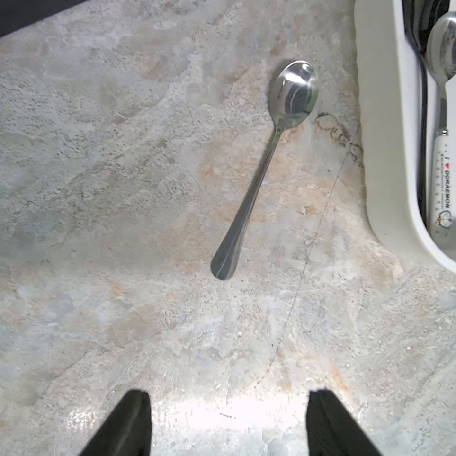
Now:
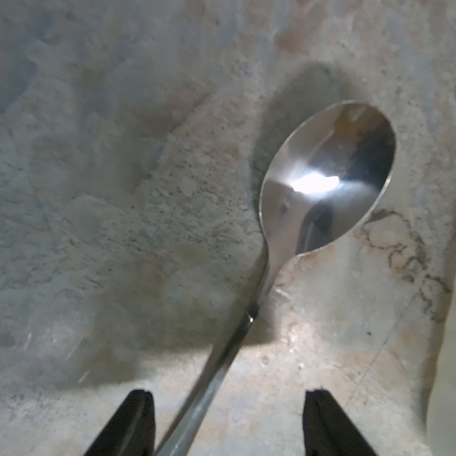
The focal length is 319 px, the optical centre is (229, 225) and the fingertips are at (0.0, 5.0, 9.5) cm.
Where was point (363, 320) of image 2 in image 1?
[324, 163]
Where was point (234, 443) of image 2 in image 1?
[270, 226]
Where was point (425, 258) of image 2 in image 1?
[348, 135]
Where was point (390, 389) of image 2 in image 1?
[346, 203]
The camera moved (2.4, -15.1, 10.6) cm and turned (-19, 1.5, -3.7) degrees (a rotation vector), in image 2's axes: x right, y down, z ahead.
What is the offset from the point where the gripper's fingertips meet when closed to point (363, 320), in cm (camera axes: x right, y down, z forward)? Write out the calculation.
Match in image 1: (324, 163)
Lens distortion: small
Corrected for the turn = (324, 163) rotated by (19, -1.5, 3.7) degrees = (334, 49)
Shift in y = 49 - 320 = -271 px
Pixels from centre = 49 - 225 = -176 px
Depth = (focal length * move down - pixels from centre * move ahead) / shift = (319 * (-15.1) - (-176) * 10.6) / (-271) = (-4816.9 - (-1865.6)) / (-271) = -2951.3 / (-271) = 10.9 cm
Right of the camera ≈ 4.6 cm
Down from the camera ≈ 3.0 cm
From the fingertips = (right, down, depth) - fingertips = (4.6, 3.0, 10.9) - (0.0, 5.0, 9.5) = (4.6, -2.0, 1.4) cm
Is that point where the fingertips would close? no
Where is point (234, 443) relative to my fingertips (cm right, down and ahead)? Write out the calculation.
Match in image 1: (270, 226)
Lens distortion: small
Corrected for the turn = (270, 226) rotated by (19, -1.5, 3.7) degrees = (267, 119)
Shift in y = 119 - 443 = -324 px
Pixels from centre = 119 - 225 = -106 px
Depth = (focal length * move down - pixels from centre * move ahead) / shift = (319 * (-15.1) - (-106) * 10.6) / (-324) = (-4816.9 - (-1123.6)) / (-324) = -3693.3 / (-324) = 11.4 cm
Right of the camera ≈ 0.2 cm
Down from the camera ≈ 7.3 cm
From the fingertips = (right, down, depth) - fingertips = (0.2, 7.3, 11.4) - (0.0, 5.0, 9.5) = (0.2, 2.3, 1.9) cm
Is that point where the fingertips would close? no
